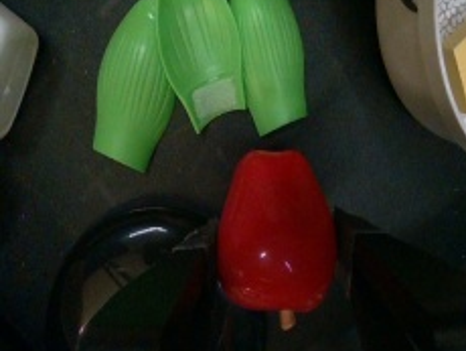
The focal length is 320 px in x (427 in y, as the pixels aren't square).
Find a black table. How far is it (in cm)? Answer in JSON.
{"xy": [61, 189], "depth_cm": 14.6}
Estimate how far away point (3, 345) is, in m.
0.151
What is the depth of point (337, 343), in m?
0.186
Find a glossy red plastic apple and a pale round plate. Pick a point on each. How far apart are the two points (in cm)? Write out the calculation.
Glossy red plastic apple: at (276, 234), depth ≈ 11.2 cm
Pale round plate: at (408, 57), depth ≈ 12.0 cm
Offset across the image ≈ 7.1 cm
Depth offset = 12.0 - 11.2 = 0.8 cm
Total distance = √(offset across the image² + depth offset²) = √(7.1² + 0.8²) = 7.1 cm
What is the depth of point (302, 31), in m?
0.144
